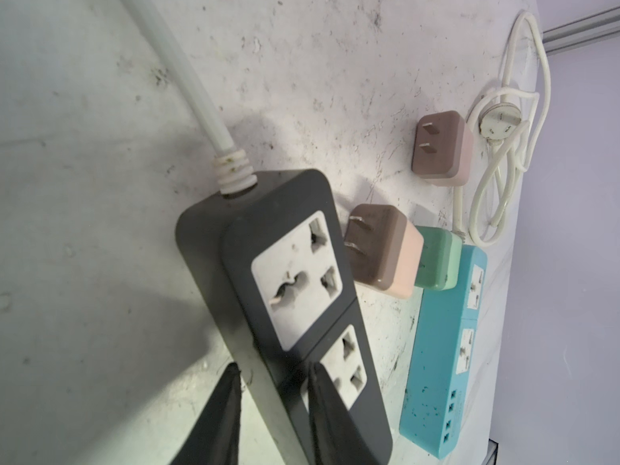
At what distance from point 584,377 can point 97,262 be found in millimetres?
715

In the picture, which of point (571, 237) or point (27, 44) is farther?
point (571, 237)

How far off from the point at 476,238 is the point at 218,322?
0.32 metres

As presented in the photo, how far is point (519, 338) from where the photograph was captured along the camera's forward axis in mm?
568

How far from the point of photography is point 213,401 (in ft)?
0.24

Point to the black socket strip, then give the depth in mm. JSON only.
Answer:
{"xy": [300, 288], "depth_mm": 93}

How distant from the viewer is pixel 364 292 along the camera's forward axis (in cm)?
18.0

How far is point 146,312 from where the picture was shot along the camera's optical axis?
0.08 metres

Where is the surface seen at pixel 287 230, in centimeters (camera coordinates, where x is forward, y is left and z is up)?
(8.5, 0.8, 0.1)

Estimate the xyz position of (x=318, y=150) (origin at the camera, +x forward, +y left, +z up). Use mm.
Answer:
(136, -3, 39)

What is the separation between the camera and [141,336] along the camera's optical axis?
8.4cm

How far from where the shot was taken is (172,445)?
96 millimetres

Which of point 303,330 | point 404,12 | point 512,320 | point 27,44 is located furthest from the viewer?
point 512,320

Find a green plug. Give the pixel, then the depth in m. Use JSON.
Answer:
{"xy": [437, 260], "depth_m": 0.197}

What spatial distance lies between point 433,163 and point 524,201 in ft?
1.65

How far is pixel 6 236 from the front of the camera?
0.06 metres

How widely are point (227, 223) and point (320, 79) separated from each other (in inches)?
3.79

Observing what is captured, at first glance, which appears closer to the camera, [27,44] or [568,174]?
[27,44]

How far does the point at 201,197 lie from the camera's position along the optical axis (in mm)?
94
